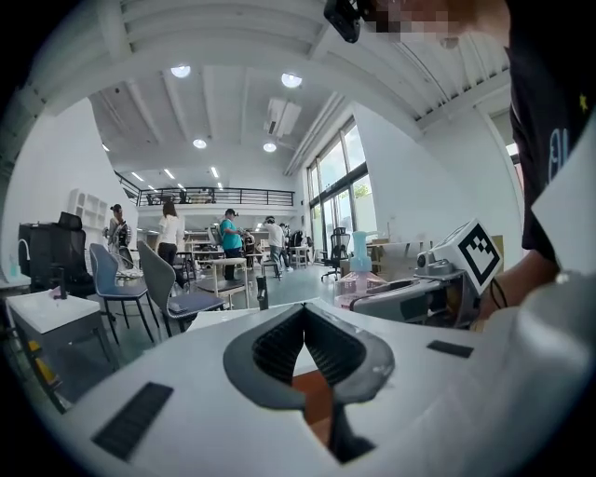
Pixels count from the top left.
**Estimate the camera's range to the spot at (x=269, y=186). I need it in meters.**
6.154 meters.

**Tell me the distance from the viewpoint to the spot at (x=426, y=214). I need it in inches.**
65.5 inches.

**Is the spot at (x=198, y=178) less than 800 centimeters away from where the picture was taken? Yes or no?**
Yes.

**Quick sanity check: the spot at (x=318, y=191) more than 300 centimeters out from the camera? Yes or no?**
Yes.

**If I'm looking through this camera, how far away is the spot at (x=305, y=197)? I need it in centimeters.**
579.8 centimeters.

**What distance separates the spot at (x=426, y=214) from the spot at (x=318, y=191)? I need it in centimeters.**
402.4 centimeters.

